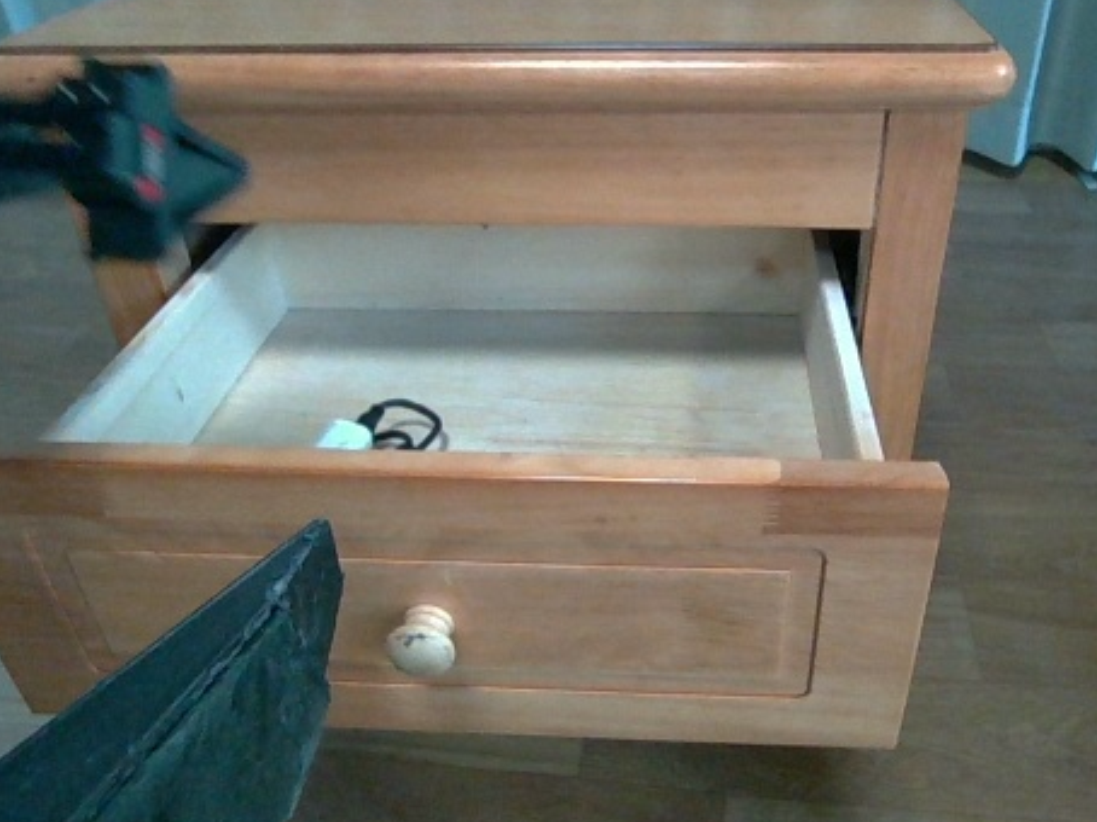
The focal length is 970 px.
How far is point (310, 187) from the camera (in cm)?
47.5
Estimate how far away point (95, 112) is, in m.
0.284
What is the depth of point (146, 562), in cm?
35.6
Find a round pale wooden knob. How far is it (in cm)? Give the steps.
Position in the image: (424, 641)
Edges: (421, 605), (421, 675)
Span in pixels = 675 - 605 = 70 px
Physical span ~ 2.5 cm
Depth = focal length * physical span / span in pixels = 970 * 2.5 / 70 = 34.6 cm
